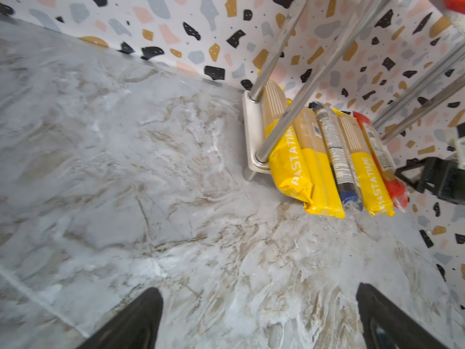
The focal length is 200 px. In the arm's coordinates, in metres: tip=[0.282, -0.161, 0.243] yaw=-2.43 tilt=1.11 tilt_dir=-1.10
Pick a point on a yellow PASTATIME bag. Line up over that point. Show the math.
Yellow PASTATIME bag: at (378, 204)
Where the gripper would land: (184, 319)
Error right in the picture ≈ 0.344 m
Error up in the picture ≈ 0.191 m
Picture right, in the arm's axes = (cos(yaw), sin(yaw)) = (cos(-2.43), sin(-2.43)) = (-0.757, -0.653)
Picture up, in the arm's axes = (-sin(yaw), cos(yaw)) = (0.653, -0.757)
Move = error right × picture right + error up × picture up = 0.344 × (-0.757, -0.653) + 0.191 × (0.653, -0.757) = (-0.136, -0.369) m
Target = tip + move = (0.282, -0.161) + (-0.136, -0.369) = (0.146, -0.530) m
Length of the move = √((-0.136)² + (-0.369)²) = 0.393 m
Lined up before moving (within 0.02 m)? 0.393 ≥ 0.02, so no
